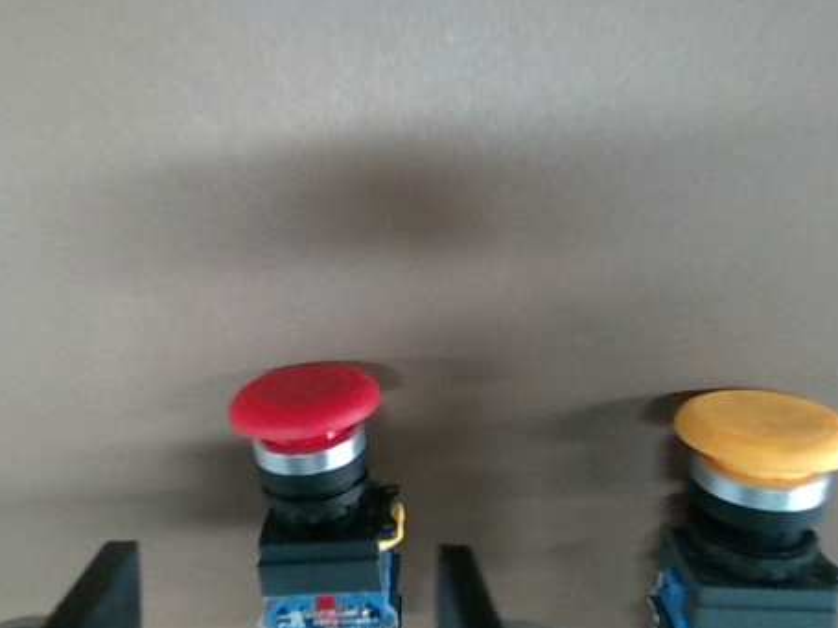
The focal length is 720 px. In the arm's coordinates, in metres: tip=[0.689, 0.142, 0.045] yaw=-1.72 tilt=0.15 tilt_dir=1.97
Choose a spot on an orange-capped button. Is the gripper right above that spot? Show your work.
Orange-capped button: at (759, 501)
Spot straight below the gripper: (303, 546)
Offset right in the picture: about 0.107 m
Offset up in the picture: about 0.016 m
Picture right, in the arm's axes = (cos(yaw), sin(yaw)) = (cos(-1.72), sin(-1.72)) = (-0.149, -0.989)
Picture up, in the arm's axes = (-sin(yaw), cos(yaw)) = (0.989, -0.149)
Move = offset right * picture right + offset up * picture up = 0.107 * (-0.149, -0.989) + 0.016 * (0.989, -0.149) = (0.000, -0.108) m
Goal = tip + move = (0.689, 0.142) + (0.000, -0.108) = (0.689, 0.034) m
Length of the move = sqrt(0.000^2 + (-0.108)^2) = 0.108 m
Lined up (within 0.02 m)? 0.108 >= 0.02, so no
